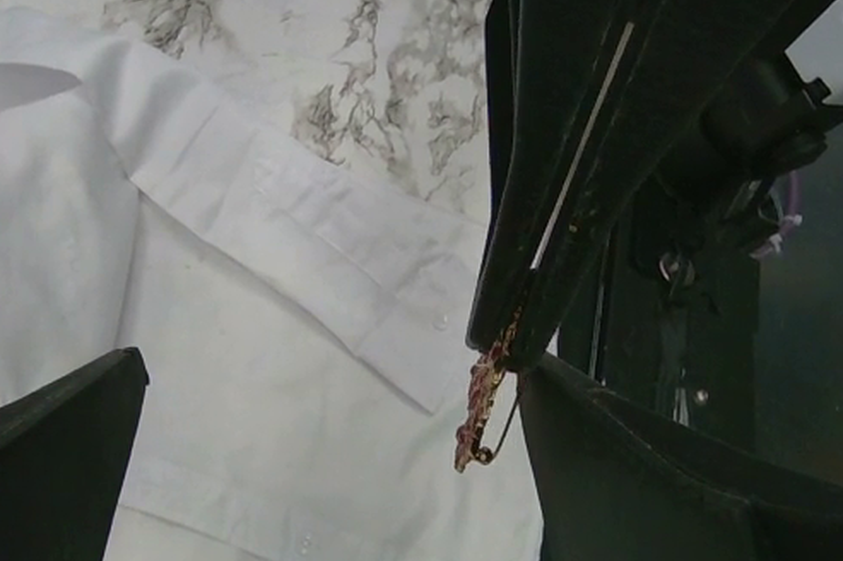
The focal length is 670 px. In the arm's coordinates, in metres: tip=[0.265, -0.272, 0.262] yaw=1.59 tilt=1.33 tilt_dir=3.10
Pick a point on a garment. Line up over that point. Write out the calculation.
Garment: pixel (36, 197)
Going straight down, the gripper lands at: (232, 505)
Error right in the image ≈ -0.112 m
Error up in the image ≈ 0.130 m
Image right, in the arm's axes = (cos(yaw), sin(yaw)) = (cos(1.59), sin(1.59)) = (-0.019, 1.000)
Image up, in the arm's axes = (-sin(yaw), cos(yaw)) = (-1.000, -0.019)
Move = error right × image right + error up × image up = -0.112 × (-0.019, 1.000) + 0.130 × (-1.000, -0.019) = (-0.128, -0.114) m
Target = tip + move = (0.265, -0.272) + (-0.128, -0.114) = (0.137, -0.386) m
Distance to move = √((-0.128)² + (-0.114)²) = 0.171 m
Already lined up (within 0.02 m)? 0.171 ≥ 0.02, so no
